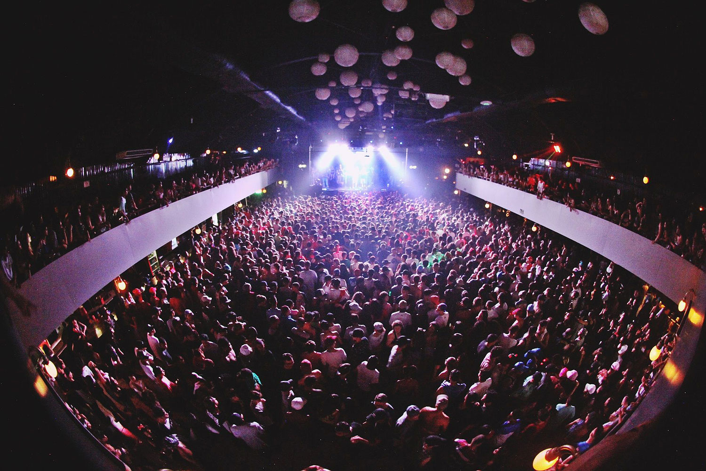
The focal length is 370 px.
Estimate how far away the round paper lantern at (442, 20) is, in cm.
343.2
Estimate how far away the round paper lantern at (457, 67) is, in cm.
450.0
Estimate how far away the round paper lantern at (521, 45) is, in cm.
372.1
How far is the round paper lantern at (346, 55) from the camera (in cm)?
422.7
